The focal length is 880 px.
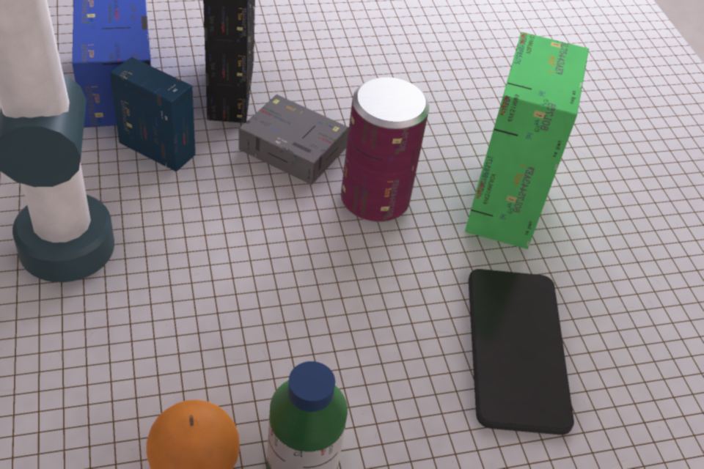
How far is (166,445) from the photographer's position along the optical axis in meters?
0.586

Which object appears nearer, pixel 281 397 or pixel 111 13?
pixel 281 397

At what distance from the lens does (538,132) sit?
71.5cm

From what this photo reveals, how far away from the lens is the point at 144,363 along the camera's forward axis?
0.690 m

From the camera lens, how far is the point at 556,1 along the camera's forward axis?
1.104 meters

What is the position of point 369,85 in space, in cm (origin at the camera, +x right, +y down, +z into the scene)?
(1.5, -12.8, 75.6)

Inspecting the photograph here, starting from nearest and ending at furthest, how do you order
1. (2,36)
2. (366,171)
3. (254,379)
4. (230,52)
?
(2,36) → (254,379) → (366,171) → (230,52)

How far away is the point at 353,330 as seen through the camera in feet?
2.396

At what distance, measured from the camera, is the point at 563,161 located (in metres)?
0.900

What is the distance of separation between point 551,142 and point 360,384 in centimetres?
25.0

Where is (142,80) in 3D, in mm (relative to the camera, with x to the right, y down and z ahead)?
(-187, -138, 788)

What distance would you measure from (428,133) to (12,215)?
16.17 inches

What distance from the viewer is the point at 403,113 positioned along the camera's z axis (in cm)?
73.5

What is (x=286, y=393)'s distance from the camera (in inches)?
22.64

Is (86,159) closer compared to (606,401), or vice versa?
(606,401)

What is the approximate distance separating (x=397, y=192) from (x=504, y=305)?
13.8 cm

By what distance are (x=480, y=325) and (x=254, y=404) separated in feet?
0.658
